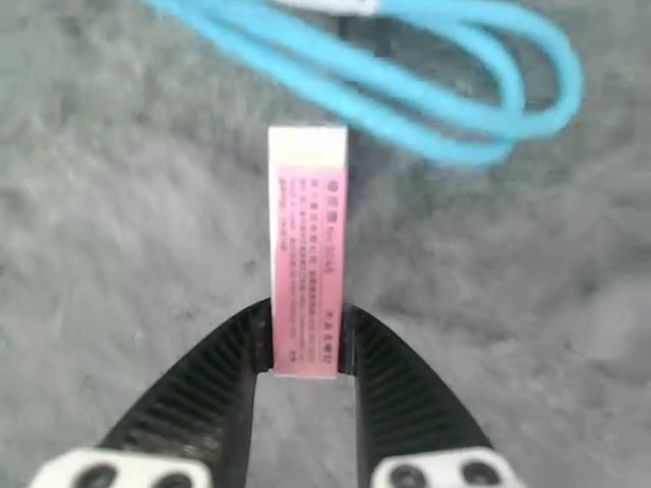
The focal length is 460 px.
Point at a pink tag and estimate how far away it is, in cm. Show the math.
Location: (307, 245)
Endpoints: (270, 252), (344, 251)
Span in pixels = √((344 − 270)² + (252 − 251)²) = 74 px
True span ≈ 1.8 cm
Depth = focal length × true span ÷ span in pixels = 460 × 1.8 ÷ 74 = 11.2 cm
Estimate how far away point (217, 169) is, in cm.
13.3
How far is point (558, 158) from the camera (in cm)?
13.0
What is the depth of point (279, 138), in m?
0.102
